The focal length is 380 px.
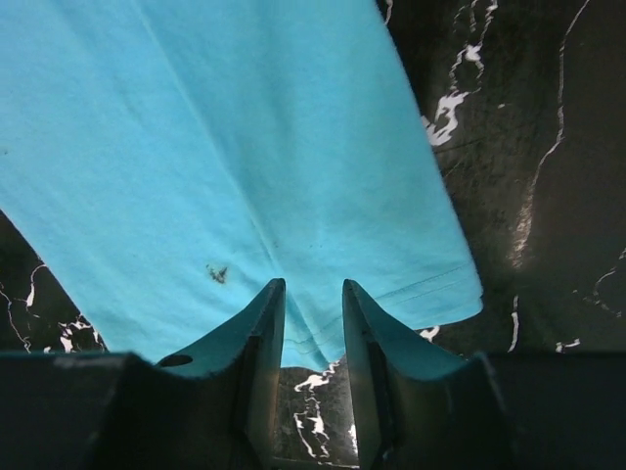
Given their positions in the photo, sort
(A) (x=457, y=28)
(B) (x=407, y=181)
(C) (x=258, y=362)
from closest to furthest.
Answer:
(C) (x=258, y=362) → (A) (x=457, y=28) → (B) (x=407, y=181)

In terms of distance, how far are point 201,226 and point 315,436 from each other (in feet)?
0.530

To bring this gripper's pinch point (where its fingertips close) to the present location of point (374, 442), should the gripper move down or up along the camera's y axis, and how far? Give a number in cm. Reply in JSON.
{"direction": "down", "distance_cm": 2.2}

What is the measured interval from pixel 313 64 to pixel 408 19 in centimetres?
4.0

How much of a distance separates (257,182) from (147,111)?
58mm

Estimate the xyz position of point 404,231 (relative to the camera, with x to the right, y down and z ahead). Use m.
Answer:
(0.041, -0.004, 0.181)

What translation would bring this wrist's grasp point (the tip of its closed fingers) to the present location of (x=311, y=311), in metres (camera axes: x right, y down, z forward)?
(-0.001, 0.019, 0.053)

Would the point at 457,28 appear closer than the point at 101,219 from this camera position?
Yes

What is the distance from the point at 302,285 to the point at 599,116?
14.8 cm

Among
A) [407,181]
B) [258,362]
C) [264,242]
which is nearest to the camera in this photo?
[258,362]

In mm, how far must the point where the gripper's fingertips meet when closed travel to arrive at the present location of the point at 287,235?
46

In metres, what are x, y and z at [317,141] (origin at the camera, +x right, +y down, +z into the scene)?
(0.000, -0.043, 0.168)

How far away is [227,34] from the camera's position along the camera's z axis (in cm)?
15.2

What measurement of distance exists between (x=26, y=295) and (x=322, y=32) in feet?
0.744

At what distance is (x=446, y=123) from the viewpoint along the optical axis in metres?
0.160

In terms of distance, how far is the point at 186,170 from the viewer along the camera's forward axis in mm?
179

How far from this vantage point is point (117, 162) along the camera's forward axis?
0.182m

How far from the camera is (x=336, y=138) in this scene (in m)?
0.167

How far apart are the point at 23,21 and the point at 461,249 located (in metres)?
0.213

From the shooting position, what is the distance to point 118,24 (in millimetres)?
155

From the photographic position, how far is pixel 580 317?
0.631 ft

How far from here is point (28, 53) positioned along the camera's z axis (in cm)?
16.4

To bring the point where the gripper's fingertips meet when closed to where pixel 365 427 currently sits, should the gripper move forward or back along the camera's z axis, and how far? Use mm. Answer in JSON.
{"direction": "back", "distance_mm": 58}

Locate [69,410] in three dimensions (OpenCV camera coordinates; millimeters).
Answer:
(-20, 14, 31)

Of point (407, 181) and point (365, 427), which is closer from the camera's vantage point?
point (365, 427)

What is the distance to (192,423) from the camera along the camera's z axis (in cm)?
5.3

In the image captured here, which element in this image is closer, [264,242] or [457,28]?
[457,28]
